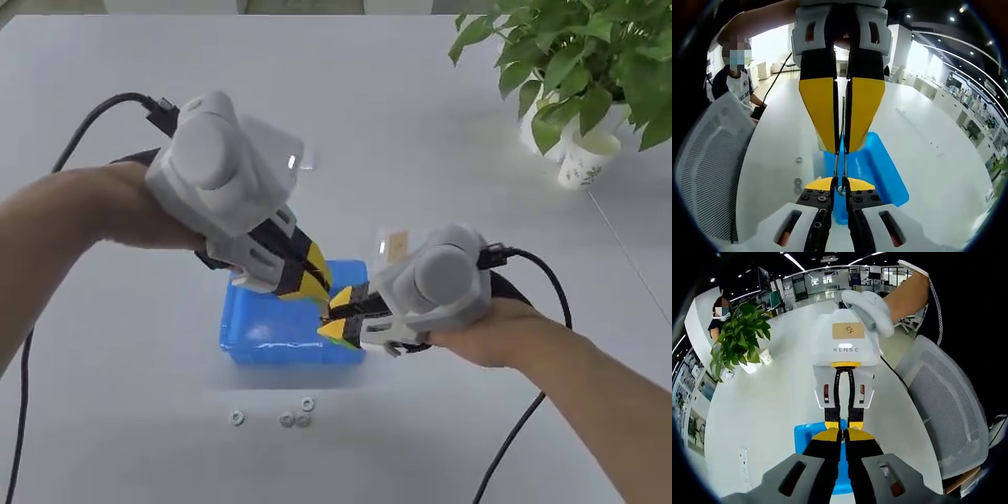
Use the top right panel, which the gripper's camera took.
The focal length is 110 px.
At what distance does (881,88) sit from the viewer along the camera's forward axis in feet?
0.20

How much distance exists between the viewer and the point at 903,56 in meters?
2.84

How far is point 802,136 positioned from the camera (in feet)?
0.93

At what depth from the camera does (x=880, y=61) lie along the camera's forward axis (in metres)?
0.06

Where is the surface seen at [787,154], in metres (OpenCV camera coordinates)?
(-0.125, 0.061, 0.235)

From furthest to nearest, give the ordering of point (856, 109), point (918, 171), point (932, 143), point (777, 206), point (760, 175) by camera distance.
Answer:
point (932, 143)
point (918, 171)
point (760, 175)
point (777, 206)
point (856, 109)

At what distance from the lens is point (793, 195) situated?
166 mm

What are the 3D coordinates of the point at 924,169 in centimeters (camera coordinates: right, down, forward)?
(22.8, 11.3, 22.6)

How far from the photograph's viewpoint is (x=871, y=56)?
5.8 cm

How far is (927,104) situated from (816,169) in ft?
2.73

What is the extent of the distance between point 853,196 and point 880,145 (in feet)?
0.55

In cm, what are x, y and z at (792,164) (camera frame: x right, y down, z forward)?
(-10.5, 7.8, 21.7)

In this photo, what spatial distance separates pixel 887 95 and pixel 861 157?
48.2cm

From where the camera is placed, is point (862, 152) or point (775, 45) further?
point (775, 45)

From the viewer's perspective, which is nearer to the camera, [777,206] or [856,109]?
[856,109]

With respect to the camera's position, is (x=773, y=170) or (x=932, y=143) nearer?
(x=773, y=170)

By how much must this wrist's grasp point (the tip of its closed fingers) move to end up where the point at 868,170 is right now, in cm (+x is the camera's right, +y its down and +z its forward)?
(5.5, 2.8, 9.8)

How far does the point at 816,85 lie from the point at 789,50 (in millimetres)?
4478

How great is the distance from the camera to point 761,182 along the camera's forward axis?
6.55 inches

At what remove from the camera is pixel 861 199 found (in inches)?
2.57

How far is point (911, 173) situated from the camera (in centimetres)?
21.9

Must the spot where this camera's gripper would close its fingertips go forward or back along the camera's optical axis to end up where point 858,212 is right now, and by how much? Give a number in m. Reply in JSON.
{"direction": "back", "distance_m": 0.072}

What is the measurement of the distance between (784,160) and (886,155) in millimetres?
217

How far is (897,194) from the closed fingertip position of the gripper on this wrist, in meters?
0.11

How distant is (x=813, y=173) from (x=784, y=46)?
4499 mm

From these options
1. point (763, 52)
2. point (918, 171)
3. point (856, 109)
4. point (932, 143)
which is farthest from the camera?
point (763, 52)

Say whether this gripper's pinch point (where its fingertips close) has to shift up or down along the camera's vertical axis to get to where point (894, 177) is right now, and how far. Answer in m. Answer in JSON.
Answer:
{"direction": "down", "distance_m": 0.027}
